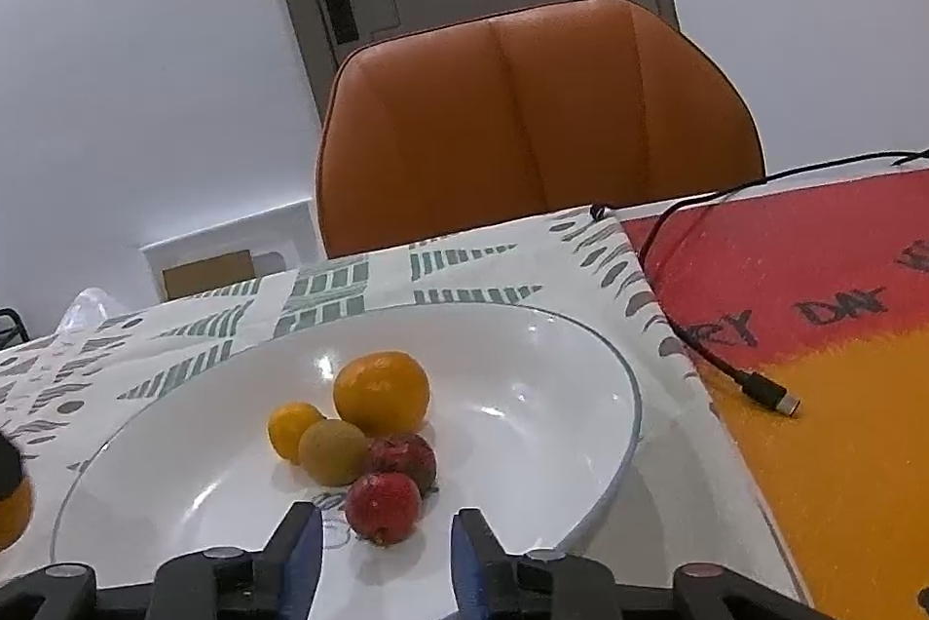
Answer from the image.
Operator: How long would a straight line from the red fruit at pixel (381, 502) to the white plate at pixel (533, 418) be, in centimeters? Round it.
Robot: 7 cm
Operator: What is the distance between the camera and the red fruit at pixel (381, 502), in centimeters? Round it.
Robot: 23 cm
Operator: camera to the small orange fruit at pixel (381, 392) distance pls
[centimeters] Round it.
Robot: 28 cm
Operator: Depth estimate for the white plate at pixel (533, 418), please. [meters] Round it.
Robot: 0.26 m
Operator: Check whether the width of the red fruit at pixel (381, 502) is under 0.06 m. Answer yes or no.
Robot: Yes
